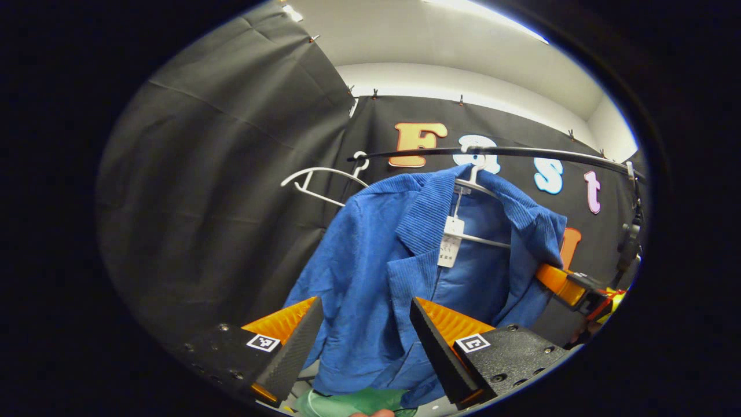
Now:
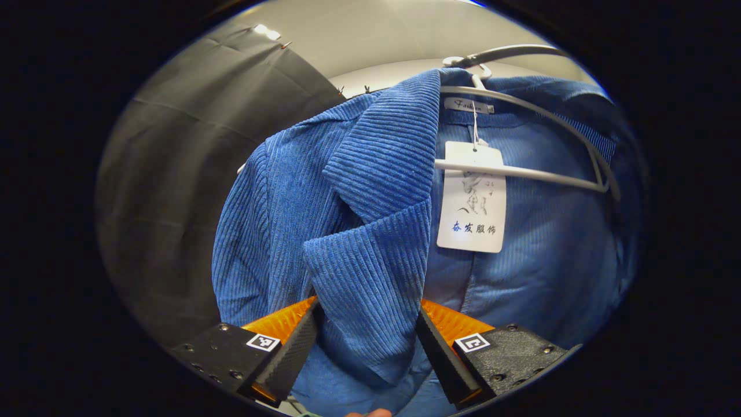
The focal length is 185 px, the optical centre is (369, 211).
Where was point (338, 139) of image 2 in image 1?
[393, 207]
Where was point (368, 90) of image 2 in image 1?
[376, 94]
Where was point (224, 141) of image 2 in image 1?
[246, 137]
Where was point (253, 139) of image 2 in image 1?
[272, 135]
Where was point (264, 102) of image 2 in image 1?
[284, 99]
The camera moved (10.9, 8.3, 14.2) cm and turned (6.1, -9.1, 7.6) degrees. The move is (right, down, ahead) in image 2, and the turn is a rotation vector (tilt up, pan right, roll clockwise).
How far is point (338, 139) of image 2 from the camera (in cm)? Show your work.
Same point in image 1: (393, 207)
Lens distortion: too large to triangulate
Depth by eye ≈ 14.1 cm
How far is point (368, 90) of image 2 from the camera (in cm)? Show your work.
Same point in image 1: (376, 94)
Lens distortion: too large to triangulate
Depth by eye ≈ 95.0 cm
